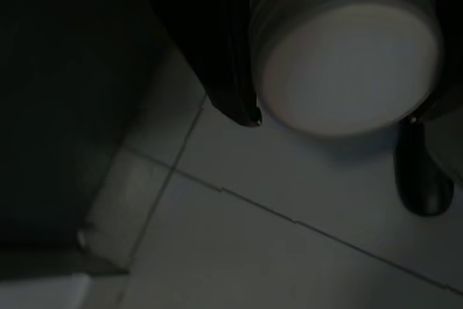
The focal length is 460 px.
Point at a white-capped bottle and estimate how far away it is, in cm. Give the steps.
Position in the image: (345, 61)
Endpoints: (252, 9), (433, 9)
Apparent size = 433 - 252 = 181 px
True size ≈ 3.0 cm
Distance from the camera = focal length × true size / apparent size = 460 × 3.0 / 181 = 7.6 cm
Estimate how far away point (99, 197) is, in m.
0.625
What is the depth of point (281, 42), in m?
0.074
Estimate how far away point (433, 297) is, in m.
0.587
